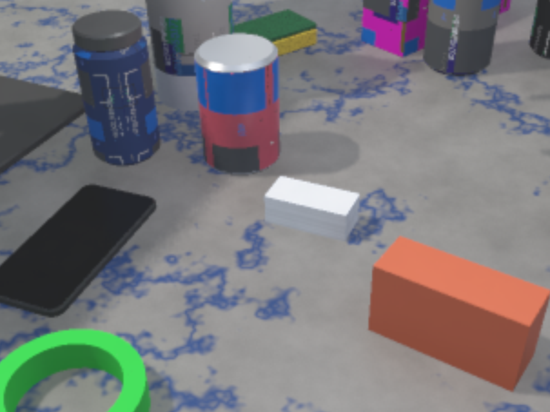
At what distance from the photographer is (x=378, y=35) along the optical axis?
0.93 m

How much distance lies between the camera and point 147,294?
582 millimetres

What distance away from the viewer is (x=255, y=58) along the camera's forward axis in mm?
662

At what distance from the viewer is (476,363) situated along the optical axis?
1.640ft

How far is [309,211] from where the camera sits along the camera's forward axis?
62.9 centimetres
